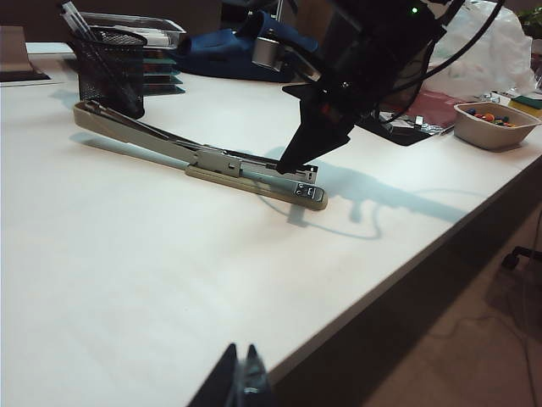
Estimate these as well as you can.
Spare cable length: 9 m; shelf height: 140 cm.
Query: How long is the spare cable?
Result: 9 m
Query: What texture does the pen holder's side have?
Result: A mesh texture.
Query: need distance the stapler at 212,161 to the surface at 310,102
(Unit: cm)
Result: 13.0
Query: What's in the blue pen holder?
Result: The pen holder is black, not blue; it holds pens or similar items.
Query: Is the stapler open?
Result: Yes, it's open.
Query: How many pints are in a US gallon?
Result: 8 pints
